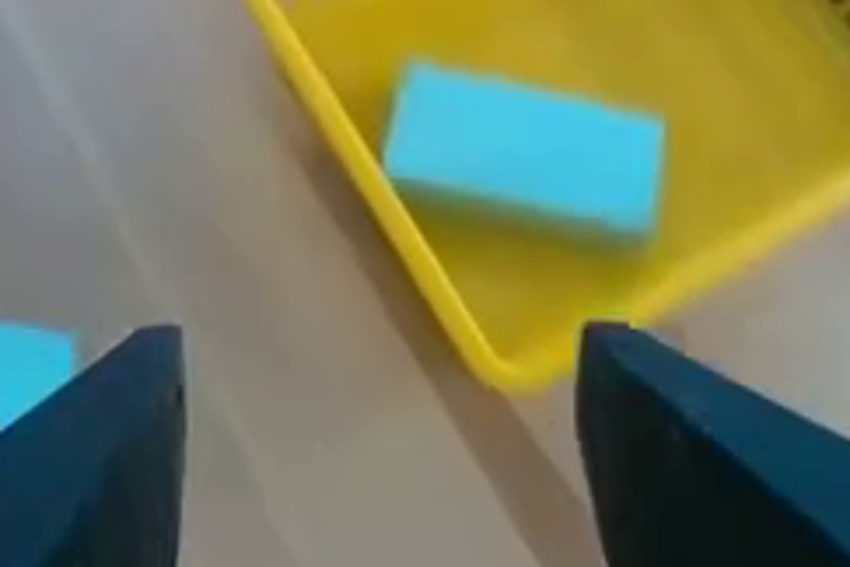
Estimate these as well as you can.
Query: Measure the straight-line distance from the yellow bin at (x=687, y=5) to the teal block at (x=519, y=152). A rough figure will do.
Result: 7 centimeters
